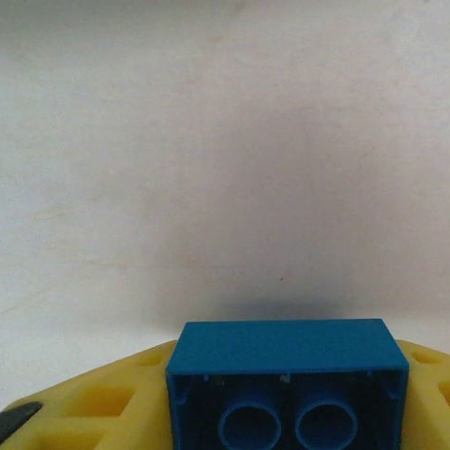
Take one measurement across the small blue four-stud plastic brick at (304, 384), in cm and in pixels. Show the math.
True span ≈ 4.7 cm
Edge pixels: (168, 384), (406, 384)
Span in the image = 406 - 168 = 238 px
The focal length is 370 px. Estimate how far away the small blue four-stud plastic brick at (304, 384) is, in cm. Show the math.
Distance from the camera = focal length × true span / span in the image = 370 × 4.7 / 238 = 7.3 cm
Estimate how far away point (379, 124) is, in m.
0.102
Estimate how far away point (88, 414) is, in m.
0.069
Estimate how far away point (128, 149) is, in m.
0.100
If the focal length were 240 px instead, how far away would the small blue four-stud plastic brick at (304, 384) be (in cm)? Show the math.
Distance from the camera = focal length × true span / span in the image = 240 × 4.7 / 238 = 4.7 cm
